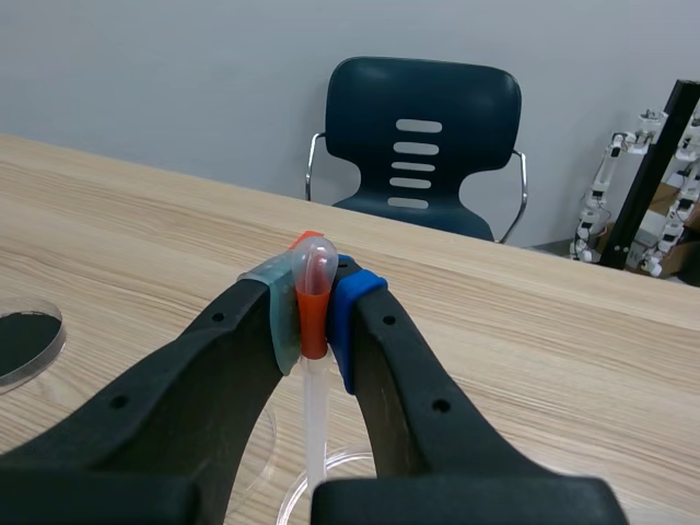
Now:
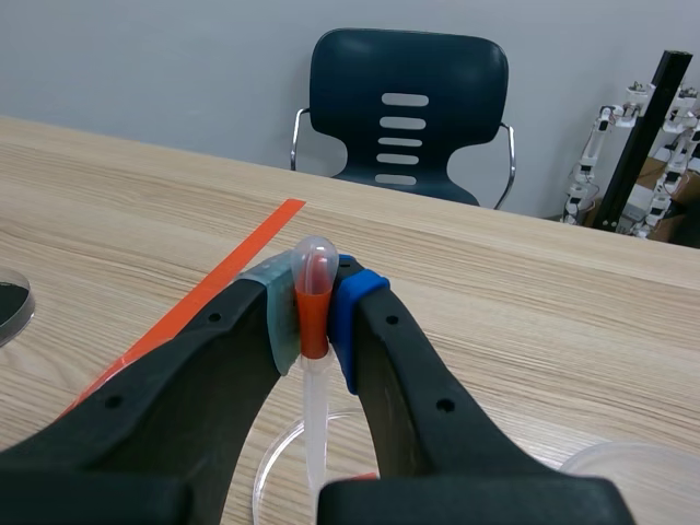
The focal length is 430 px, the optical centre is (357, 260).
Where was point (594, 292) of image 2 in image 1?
[606, 334]
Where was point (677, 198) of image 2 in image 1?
[690, 225]
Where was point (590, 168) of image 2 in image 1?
[601, 194]
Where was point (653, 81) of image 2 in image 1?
[665, 109]
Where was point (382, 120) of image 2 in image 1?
[395, 145]
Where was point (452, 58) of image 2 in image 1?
[466, 87]
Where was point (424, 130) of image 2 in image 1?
[437, 156]
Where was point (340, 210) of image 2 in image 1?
[357, 244]
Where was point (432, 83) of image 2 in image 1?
[446, 110]
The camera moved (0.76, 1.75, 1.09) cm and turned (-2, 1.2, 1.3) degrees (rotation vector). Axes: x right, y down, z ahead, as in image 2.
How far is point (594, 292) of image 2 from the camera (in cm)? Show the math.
In image 1: (606, 334)
Lens distortion: small
Corrected for the turn = (606, 334) rotated by (2, -1.2, -1.3) degrees = (594, 312)
Parallax in y = 312 - 292 = 20 px
Pixels from centre = 312 - 260 = 52 px
Depth = (focal length · move down - pixels from centre · move ahead) / parallax = (430 · 1.75 - 52 · 1.09) / 20 = (752.5 - 56.68) / 20 = 695.82 / 20 = 34.8 cm
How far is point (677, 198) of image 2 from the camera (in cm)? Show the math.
In image 1: (690, 225)
Lens distortion: too large to triangulate
Depth ≈ 163.6 cm
